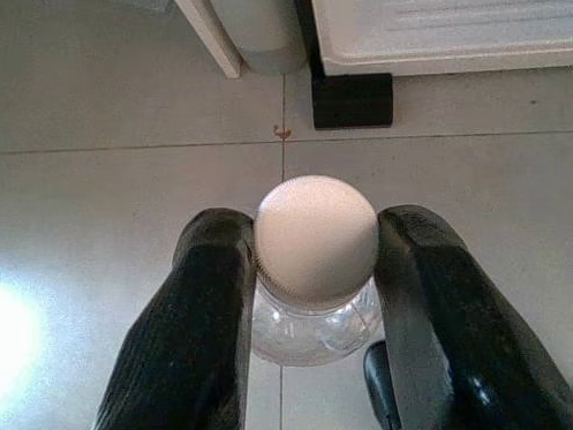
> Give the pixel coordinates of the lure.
No lure in view, so I can't say.
